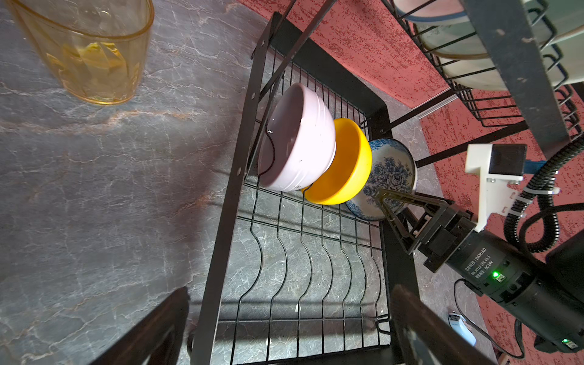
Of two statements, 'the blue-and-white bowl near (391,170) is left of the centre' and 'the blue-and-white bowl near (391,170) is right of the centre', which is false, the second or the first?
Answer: the first
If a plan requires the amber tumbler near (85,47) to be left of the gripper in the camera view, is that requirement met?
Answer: yes
